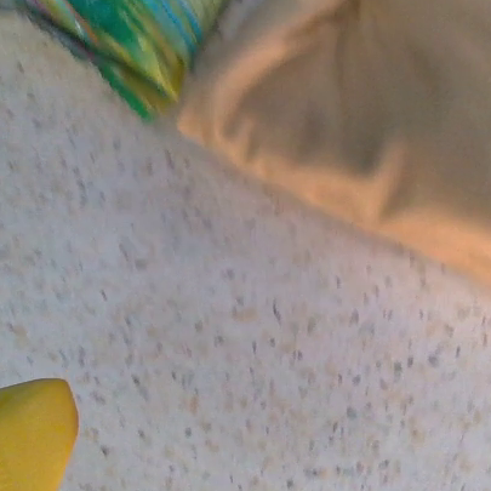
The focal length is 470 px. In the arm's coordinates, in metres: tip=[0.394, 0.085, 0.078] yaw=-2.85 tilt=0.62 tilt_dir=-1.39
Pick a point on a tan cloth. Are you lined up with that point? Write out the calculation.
Tan cloth: at (477, 103)
Where the gripper would land, going straight down: (289, 366)
Gap right in the picture ~ 0.051 m
Gap up in the picture ~ 0.077 m
Picture right, in the arm's axes = (cos(yaw), sin(yaw)) = (cos(-2.85), sin(-2.85)) = (-0.958, -0.287)
Picture up, in the arm's axes = (-sin(yaw), cos(yaw)) = (0.287, -0.958)
Move = gap right * picture right + gap up * picture up = 0.051 * (-0.958, -0.287) + 0.077 * (0.287, -0.958) = (-0.027, -0.088) m
New position = tip + move = (0.394, 0.085) + (-0.027, -0.088) = (0.367, -0.003) m
Distance to move = sqrt((-0.027)**2 + (-0.088)**2) = 0.092 m
Lined up (within 0.02 m)? 0.092 >= 0.02, so no
